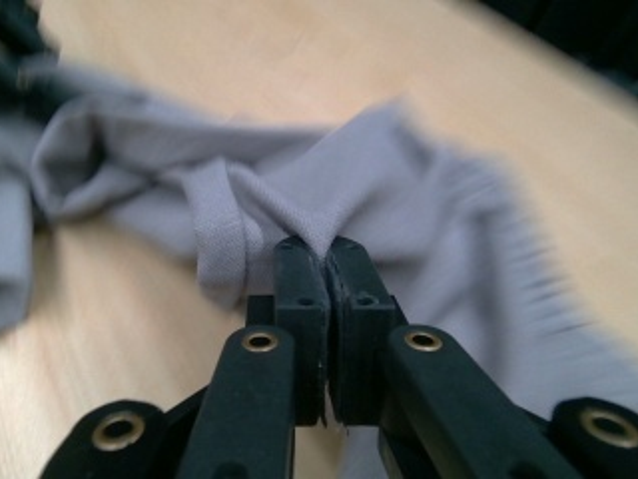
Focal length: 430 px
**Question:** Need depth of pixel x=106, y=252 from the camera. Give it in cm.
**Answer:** It's 20.2 cm away.

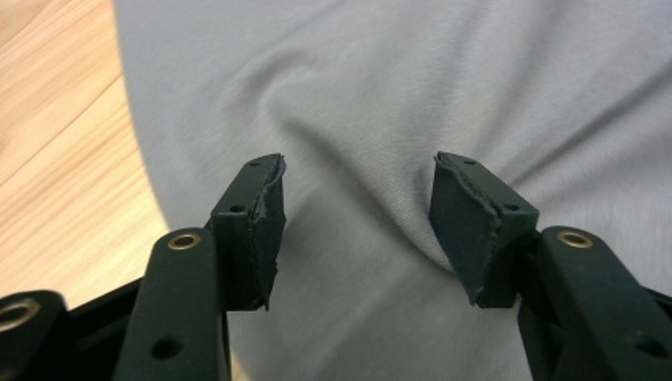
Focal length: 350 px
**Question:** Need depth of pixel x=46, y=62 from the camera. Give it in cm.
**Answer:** It's 15.4 cm away.

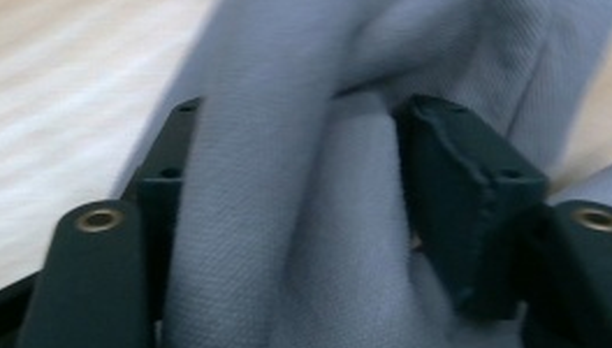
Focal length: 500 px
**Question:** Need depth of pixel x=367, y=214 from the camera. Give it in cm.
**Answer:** It's 9.4 cm away.

